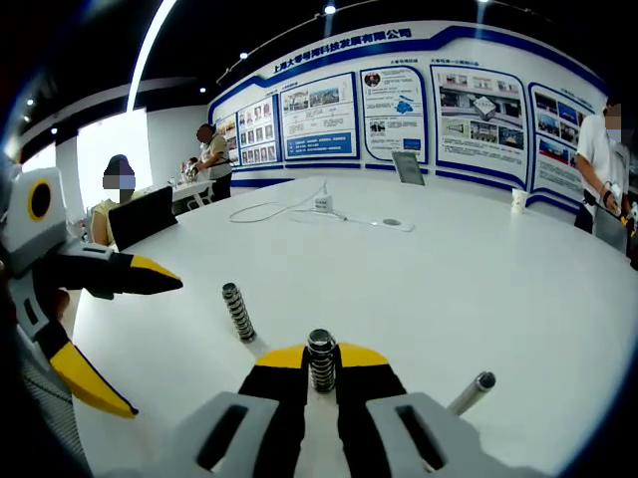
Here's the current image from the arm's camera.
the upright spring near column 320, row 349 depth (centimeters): 9.9
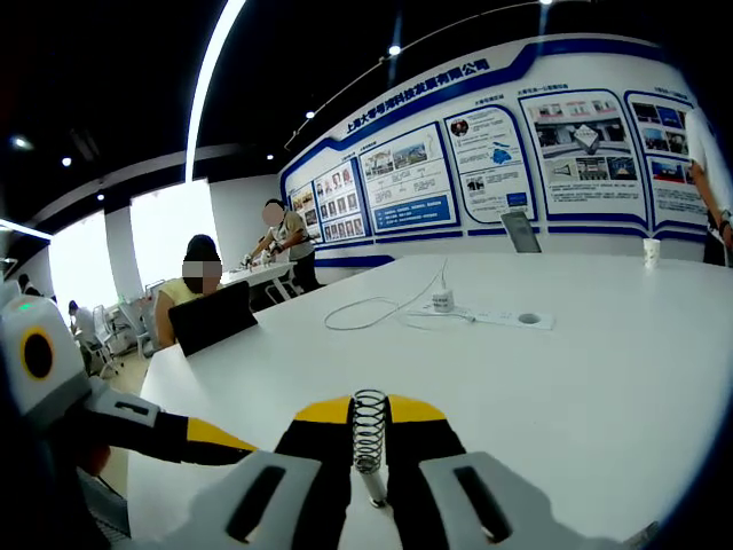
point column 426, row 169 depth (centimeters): 219.0
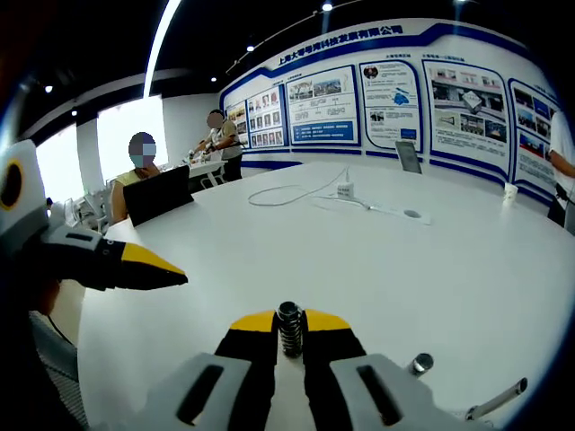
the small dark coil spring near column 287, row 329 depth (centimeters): 10.3
